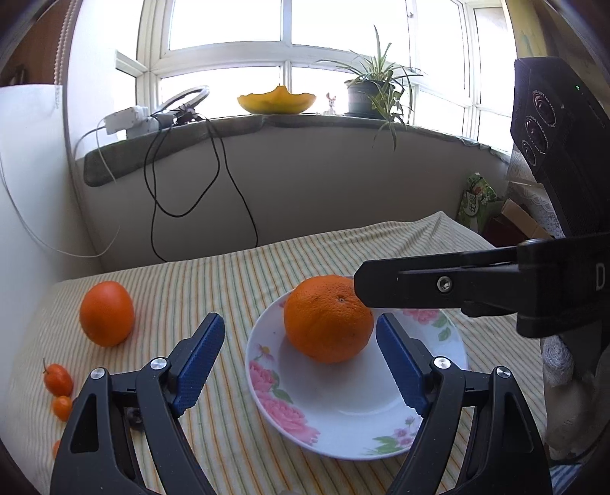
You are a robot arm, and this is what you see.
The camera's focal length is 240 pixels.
What's the camera depth reading for the striped cloth at (228, 274)? I need it in cm.
About 29.0 cm
Taking depth into account, what's the distance between the striped cloth at (228, 274) and pixel (389, 196)? I need it in cm.
About 50.1 cm
Identify the one closer to the camera: pixel (165, 299) or pixel (389, 196).
Pixel (165, 299)
Check whether pixel (472, 263) lies at a greater depth than pixel (242, 181).
No
Is pixel (274, 378) nearer to the camera than pixel (285, 290), or the other way round?
Pixel (274, 378)
Say the depth of pixel (321, 139). I need it in cm.
About 47.4 cm
